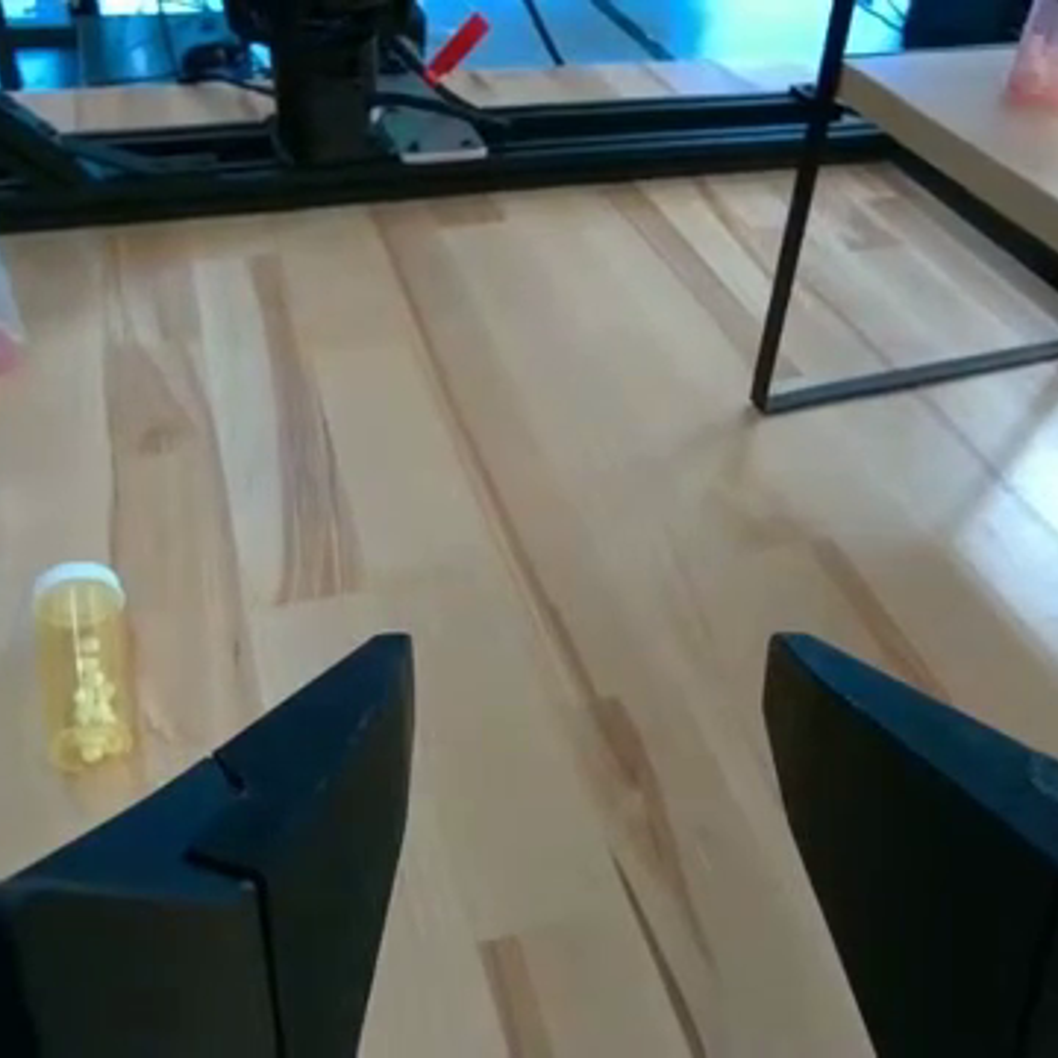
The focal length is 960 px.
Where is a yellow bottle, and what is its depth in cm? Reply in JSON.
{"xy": [80, 662], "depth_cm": 29.7}
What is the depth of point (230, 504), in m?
0.360
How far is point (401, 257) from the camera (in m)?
0.495
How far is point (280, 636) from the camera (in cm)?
31.7
